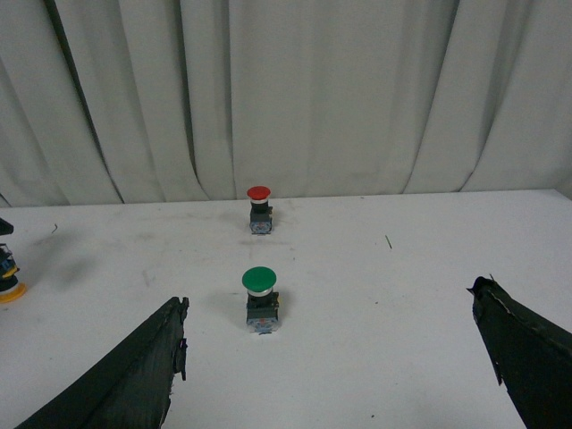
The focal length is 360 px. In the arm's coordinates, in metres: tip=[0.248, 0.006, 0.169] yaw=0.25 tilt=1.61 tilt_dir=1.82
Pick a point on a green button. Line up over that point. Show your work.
Green button: pixel (258, 298)
Where the gripper would land: below the picture
Gap right in the picture ≈ -0.046 m
Gap up in the picture ≈ 0.229 m
Picture right, in the arm's axes = (cos(yaw), sin(yaw)) = (cos(0.25), sin(0.25)) = (0.969, 0.247)
Picture up, in the arm's axes = (-sin(yaw), cos(yaw)) = (-0.247, 0.969)
Move = gap right * picture right + gap up * picture up = -0.046 * (0.969, 0.247) + 0.229 * (-0.247, 0.969) = (-0.101, 0.211) m
Goal = tip + move = (0.248, 0.006) + (-0.101, 0.211) = (0.147, 0.217) m
Distance to move = sqrt((-0.101)^2 + 0.211^2) = 0.234 m
Lined up to begin with (within 0.02 m)? 0.234 >= 0.02, so no
